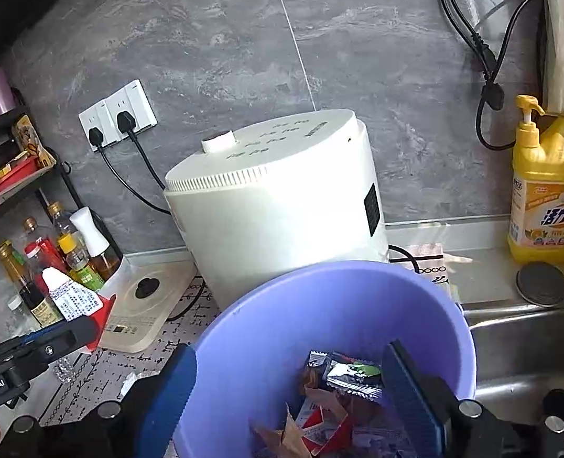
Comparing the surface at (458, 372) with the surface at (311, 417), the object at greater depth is the surface at (311, 417).
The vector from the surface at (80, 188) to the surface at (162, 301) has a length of 341 millimetres.
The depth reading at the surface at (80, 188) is 620 millimetres.
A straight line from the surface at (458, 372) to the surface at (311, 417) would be 165 millimetres long.
